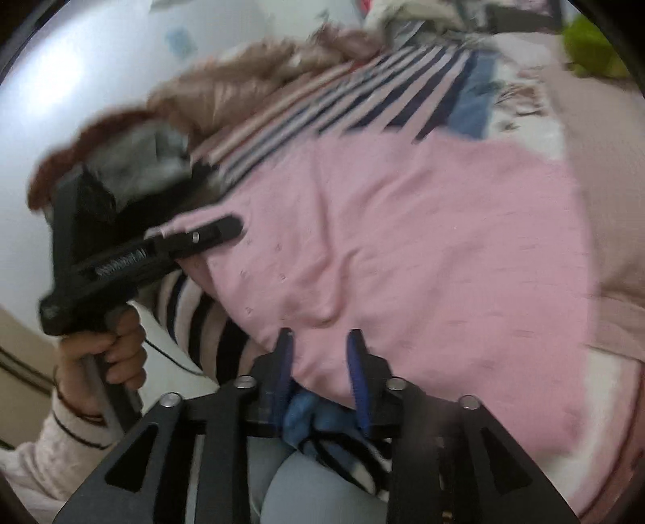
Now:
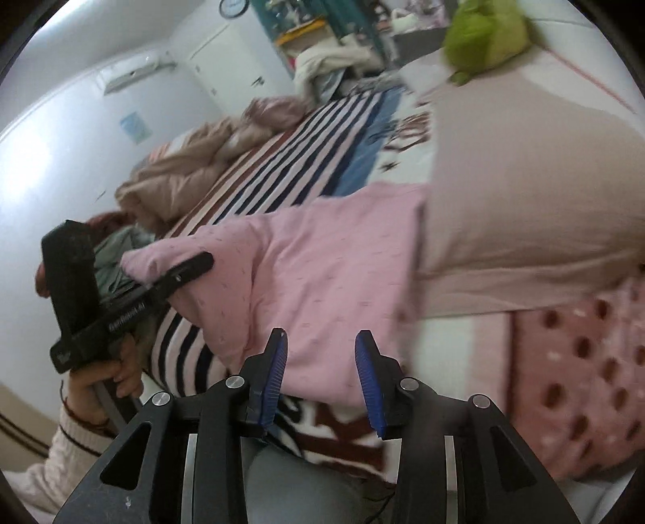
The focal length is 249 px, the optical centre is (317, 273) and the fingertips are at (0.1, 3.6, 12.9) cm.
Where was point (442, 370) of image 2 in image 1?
[586, 418]
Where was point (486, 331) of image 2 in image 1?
[624, 378]
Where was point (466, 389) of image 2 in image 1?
[596, 443]
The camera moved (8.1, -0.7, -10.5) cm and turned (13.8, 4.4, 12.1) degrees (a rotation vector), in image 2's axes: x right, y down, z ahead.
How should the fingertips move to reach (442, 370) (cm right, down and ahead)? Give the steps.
Match in image 1: (586, 418)
Lens distortion: too large to triangulate
Estimated depth ≈ 15.4 cm
Right of the camera ≈ 9.1 cm
Down from the camera ≈ 7.0 cm
From the fingertips = (right, down, depth) − fingertips = (9.1, 7.0, 15.4) − (0.1, 3.6, 12.9) = (9.0, 3.4, 2.5) cm
Would closing now pinch that exact spot? no
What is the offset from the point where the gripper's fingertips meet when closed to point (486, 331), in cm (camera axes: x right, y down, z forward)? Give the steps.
Match in image 1: (624, 378)
Lens distortion: too large to triangulate
Estimated depth ≈ 15.2 cm
Right of the camera ≈ 12.8 cm
Down from the camera ≈ 4.3 cm
From the fingertips = (right, down, depth) − fingertips = (12.8, 4.3, 15.2) − (0.1, 3.6, 12.9) = (12.7, 0.7, 2.3) cm
Would closing now pinch that exact spot? no
